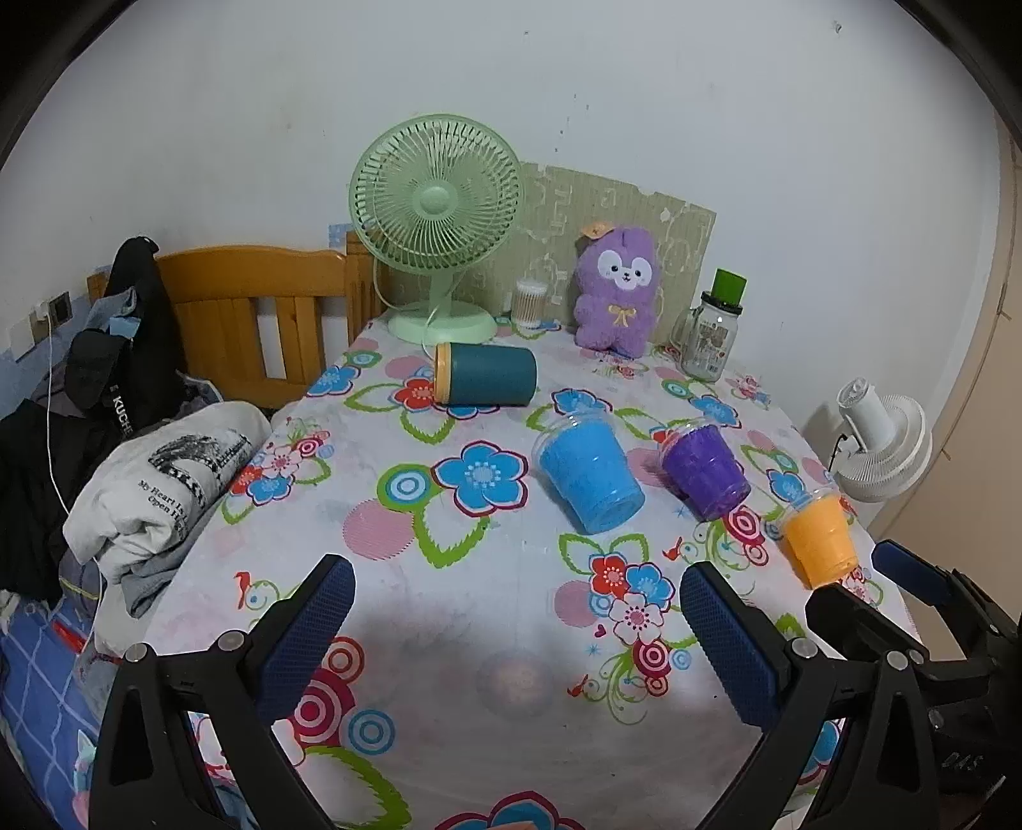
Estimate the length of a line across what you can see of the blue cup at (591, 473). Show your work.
Real size ≈ 6.3 cm
Edge pixels: (554, 492), (625, 456)
Apparent size = sqrt((625 - 554)^2 + (492 - 456)^2) = 80 px
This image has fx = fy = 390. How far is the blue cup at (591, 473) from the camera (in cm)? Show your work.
Distance = focal length * real size / apparent size = 390 * 6.3 / 80 = 30.7 cm
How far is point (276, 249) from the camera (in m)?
0.563
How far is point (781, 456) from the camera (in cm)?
45.1
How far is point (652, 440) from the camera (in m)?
0.427
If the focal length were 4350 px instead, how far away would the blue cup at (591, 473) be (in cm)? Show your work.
Distance = focal length * real size / apparent size = 4350 * 6.3 / 80 = 342.6 cm
